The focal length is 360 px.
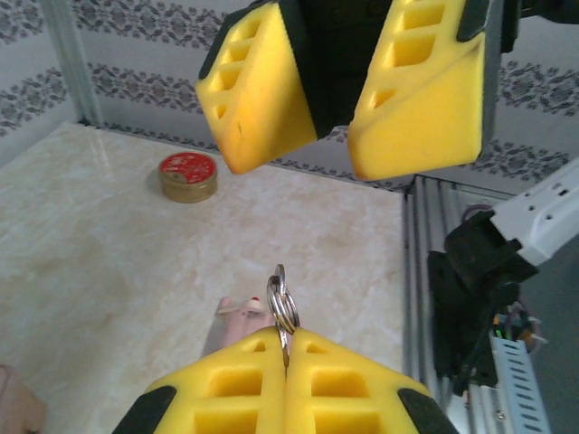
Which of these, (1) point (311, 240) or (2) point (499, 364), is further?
(1) point (311, 240)

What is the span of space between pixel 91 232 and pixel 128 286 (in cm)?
12.5

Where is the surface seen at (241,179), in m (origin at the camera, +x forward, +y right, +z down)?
(0.662, -0.083, -0.070)

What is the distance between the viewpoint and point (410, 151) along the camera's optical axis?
0.090 metres

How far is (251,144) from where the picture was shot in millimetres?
125

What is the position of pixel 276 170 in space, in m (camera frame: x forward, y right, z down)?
(0.693, -0.018, -0.091)

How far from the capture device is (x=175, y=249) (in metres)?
0.524

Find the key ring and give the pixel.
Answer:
(282,307)

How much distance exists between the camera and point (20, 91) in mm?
653

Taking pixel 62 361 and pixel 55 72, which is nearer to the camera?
pixel 62 361

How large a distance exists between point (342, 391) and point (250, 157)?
82 millimetres

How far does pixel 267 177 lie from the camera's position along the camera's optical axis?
2.213ft

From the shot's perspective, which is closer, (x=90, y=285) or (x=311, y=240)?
(x=90, y=285)

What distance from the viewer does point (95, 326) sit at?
423 mm

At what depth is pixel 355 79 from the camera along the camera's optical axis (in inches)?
6.08

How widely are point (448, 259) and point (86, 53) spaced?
0.798 m

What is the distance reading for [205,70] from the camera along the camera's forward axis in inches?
5.12

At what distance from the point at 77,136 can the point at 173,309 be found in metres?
0.483
